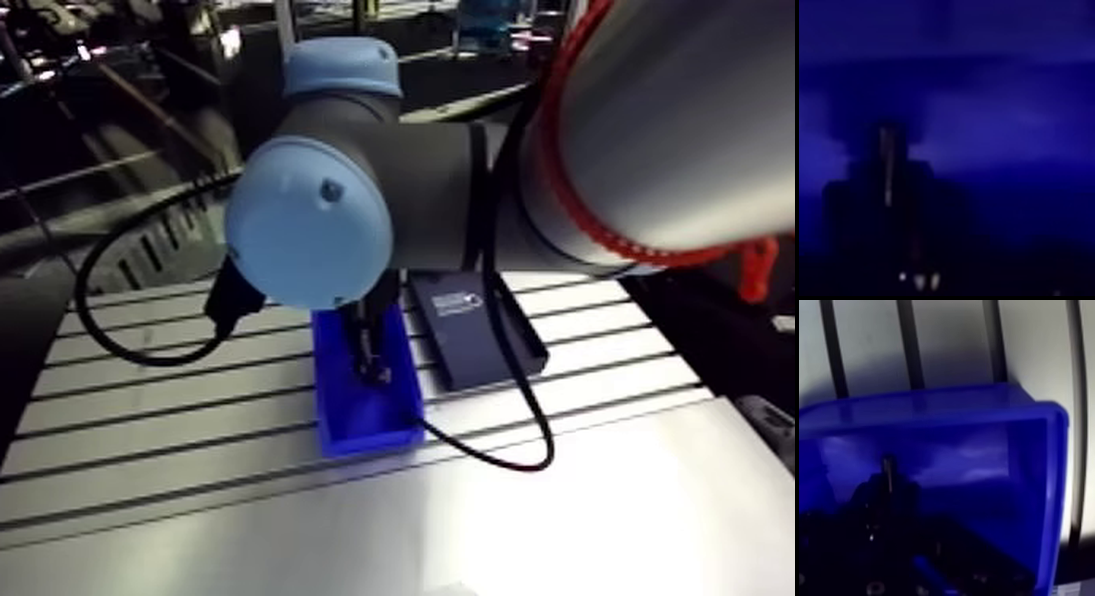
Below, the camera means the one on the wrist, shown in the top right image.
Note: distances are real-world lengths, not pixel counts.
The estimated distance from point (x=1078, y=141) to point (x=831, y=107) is 0.078 metres.
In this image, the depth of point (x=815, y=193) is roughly 0.203 metres.
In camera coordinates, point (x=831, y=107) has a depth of 0.192 metres.
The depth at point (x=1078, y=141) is 0.209 metres.
